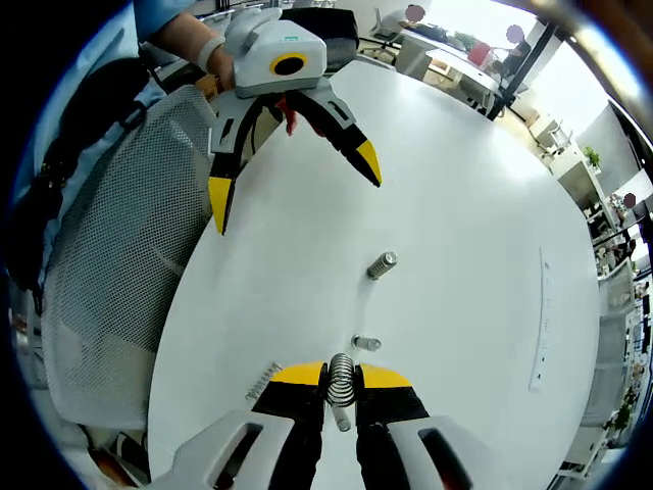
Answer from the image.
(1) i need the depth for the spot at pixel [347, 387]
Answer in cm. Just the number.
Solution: 9.1
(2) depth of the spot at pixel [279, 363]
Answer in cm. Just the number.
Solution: 20.5
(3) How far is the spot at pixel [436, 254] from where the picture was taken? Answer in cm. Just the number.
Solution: 26.9
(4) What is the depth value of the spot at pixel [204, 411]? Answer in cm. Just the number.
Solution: 17.0
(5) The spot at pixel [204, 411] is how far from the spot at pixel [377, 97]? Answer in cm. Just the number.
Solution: 63.0
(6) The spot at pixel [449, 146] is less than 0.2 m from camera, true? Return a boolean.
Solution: False
